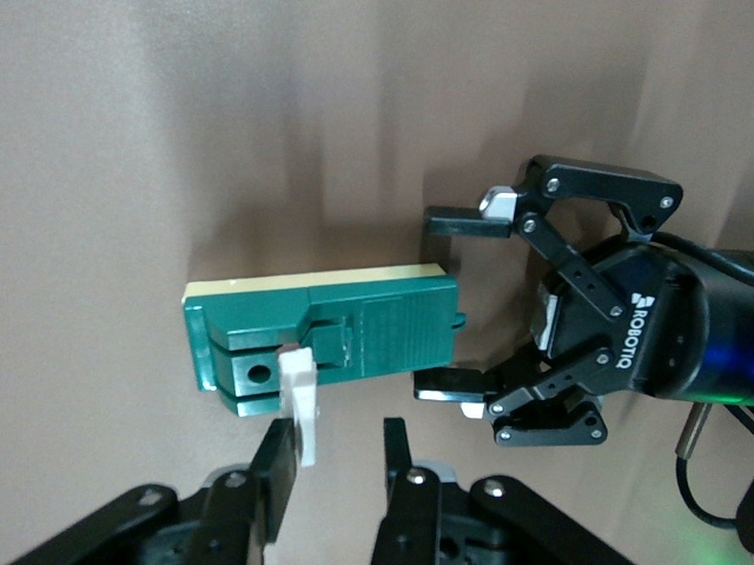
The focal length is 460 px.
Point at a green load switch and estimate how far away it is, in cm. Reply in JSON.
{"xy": [383, 320], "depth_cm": 20.1}
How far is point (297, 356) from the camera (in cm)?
15.3
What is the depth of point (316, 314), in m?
0.191
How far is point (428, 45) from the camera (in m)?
0.186
